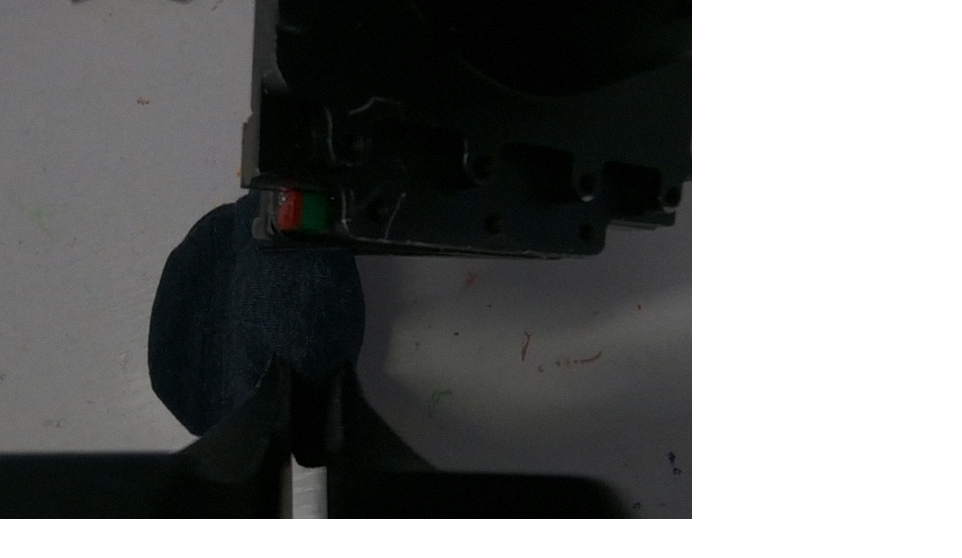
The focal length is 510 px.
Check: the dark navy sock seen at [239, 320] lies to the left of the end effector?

yes

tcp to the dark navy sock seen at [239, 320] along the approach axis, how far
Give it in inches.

0.5 inches

